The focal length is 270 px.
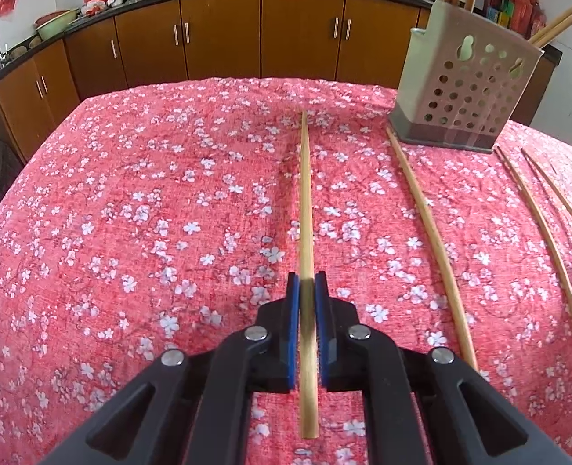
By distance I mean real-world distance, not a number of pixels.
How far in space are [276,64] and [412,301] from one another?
50.93 inches

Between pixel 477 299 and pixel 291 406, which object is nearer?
pixel 291 406

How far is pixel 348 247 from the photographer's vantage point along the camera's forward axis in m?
0.160

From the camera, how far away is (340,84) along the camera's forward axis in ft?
0.990

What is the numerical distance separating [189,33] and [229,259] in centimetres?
129.3

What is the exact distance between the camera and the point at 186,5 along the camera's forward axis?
0.823 meters

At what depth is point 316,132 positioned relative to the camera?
23.3cm

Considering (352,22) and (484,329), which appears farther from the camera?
(352,22)

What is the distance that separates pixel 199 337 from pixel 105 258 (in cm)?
8.6

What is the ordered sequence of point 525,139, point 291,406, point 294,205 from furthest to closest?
1. point 525,139
2. point 294,205
3. point 291,406

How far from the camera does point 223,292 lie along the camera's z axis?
0.141 metres

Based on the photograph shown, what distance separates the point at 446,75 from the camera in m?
0.168

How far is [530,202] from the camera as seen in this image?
18.5 cm

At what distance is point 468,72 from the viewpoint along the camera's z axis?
161mm

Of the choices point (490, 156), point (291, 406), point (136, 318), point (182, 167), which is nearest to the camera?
point (291, 406)

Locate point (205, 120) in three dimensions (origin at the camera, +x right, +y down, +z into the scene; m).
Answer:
(-0.082, -0.109, 0.243)

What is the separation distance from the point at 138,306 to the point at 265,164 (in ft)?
0.447

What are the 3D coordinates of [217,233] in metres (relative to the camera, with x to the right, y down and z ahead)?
(-0.043, 0.001, 0.164)

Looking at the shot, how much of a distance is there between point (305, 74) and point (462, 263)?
1283 mm

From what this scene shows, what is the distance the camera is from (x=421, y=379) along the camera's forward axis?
0.198 feet

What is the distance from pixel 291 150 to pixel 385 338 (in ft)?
0.579

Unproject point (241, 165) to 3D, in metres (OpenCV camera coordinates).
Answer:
(-0.035, -0.051, 0.203)

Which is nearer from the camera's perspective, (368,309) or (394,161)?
(368,309)
